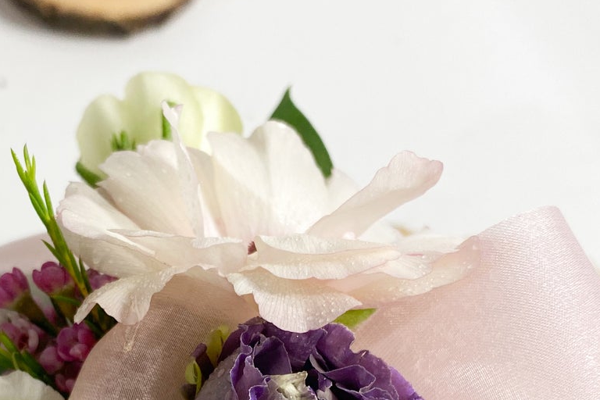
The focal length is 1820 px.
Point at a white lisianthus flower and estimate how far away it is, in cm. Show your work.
Position in the image: (254, 228)
Opposite edges: (58, 213), (467, 255)
Size in pixels = √((467 - 58)² + (255 - 213)²) = 411 px
Actual size ≈ 5.9 cm
Depth = focal length · actual size / size in pixels = 1820 · 5.9 / 411 = 26.1 cm
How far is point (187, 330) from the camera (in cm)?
27.4
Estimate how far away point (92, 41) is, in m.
0.515
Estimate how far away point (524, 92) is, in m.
0.511
